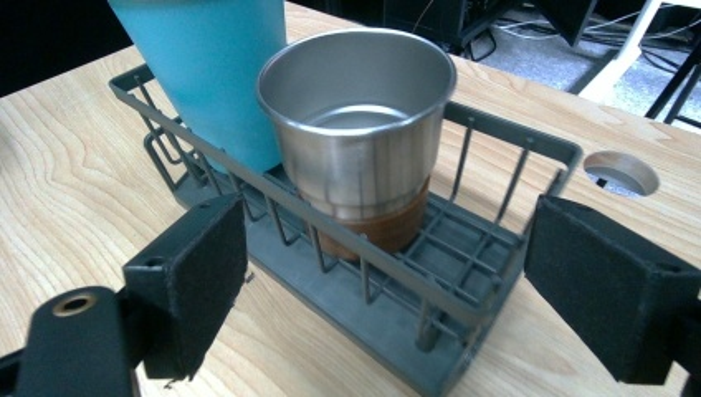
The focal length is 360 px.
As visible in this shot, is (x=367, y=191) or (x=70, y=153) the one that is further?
(x=70, y=153)

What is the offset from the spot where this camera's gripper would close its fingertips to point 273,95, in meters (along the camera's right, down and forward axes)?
(-0.042, -0.051, 0.043)

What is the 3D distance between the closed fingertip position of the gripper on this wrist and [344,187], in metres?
0.029

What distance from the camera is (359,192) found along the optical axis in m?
0.139

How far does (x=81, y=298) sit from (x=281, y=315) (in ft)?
0.533

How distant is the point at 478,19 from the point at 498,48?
0.162 metres

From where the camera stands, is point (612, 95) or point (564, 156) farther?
point (612, 95)

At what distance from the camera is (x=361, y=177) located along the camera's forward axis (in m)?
0.133

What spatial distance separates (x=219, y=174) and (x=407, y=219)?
0.502ft

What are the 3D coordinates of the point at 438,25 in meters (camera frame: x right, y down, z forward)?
(0.370, -0.716, 1.486)

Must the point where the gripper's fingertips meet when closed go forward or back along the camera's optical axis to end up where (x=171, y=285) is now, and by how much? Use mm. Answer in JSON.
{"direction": "back", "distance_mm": 51}

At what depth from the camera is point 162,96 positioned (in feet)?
1.251

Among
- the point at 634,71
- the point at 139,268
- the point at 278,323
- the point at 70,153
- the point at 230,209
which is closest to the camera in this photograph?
the point at 139,268

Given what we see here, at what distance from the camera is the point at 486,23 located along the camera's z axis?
5.312 feet

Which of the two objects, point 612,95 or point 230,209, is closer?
point 230,209

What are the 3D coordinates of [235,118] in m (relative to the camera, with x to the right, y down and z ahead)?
(-0.060, -0.042, 0.187)

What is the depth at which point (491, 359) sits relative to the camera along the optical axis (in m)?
0.189

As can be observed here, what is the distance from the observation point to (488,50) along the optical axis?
1641 mm

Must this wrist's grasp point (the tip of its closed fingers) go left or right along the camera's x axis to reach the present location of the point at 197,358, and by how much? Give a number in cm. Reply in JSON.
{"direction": "left", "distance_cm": 3.9}

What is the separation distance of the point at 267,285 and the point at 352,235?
12.5 centimetres

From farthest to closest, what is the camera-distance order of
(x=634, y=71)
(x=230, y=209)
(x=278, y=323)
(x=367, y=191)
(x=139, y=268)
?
(x=634, y=71)
(x=278, y=323)
(x=367, y=191)
(x=230, y=209)
(x=139, y=268)

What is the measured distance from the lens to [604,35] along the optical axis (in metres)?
1.603

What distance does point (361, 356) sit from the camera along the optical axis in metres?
0.194

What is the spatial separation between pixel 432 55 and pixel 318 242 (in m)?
0.102

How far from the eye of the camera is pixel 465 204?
0.262m

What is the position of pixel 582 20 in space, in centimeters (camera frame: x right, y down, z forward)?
(85.3, -65.0, 130.5)
